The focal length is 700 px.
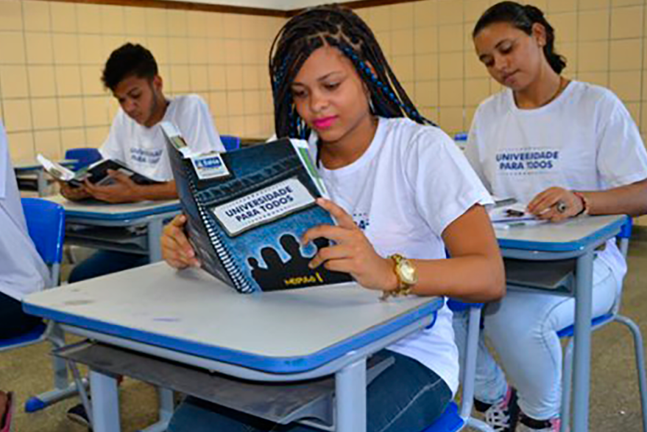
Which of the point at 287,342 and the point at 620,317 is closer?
the point at 287,342

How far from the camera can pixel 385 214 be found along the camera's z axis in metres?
1.34

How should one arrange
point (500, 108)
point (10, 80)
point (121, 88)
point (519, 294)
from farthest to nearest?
point (10, 80)
point (121, 88)
point (500, 108)
point (519, 294)

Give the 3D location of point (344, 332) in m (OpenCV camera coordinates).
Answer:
(0.03, 0.16, 0.94)

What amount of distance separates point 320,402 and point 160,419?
151 centimetres

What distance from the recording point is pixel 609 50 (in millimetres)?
4647

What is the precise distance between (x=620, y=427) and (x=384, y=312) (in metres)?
1.53

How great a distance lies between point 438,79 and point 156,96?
3115 mm

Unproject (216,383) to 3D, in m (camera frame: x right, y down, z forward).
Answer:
(-0.16, 0.25, 1.03)

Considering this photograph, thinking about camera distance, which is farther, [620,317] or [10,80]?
[10,80]

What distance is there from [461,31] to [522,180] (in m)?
3.40

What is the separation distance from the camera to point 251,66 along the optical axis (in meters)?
6.04

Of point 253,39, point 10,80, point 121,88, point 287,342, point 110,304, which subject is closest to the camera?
point 287,342

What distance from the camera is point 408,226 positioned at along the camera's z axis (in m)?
1.33

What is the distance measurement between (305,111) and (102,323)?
0.57 metres

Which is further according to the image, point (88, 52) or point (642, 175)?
point (88, 52)

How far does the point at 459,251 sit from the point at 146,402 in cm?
171

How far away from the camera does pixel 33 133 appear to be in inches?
182

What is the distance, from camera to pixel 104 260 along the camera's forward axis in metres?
2.55

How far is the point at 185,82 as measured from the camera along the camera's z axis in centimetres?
546

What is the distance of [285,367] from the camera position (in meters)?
0.85

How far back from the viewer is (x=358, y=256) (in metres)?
1.04

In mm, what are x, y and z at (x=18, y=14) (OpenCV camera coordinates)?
(-1960, -1295, 4473)
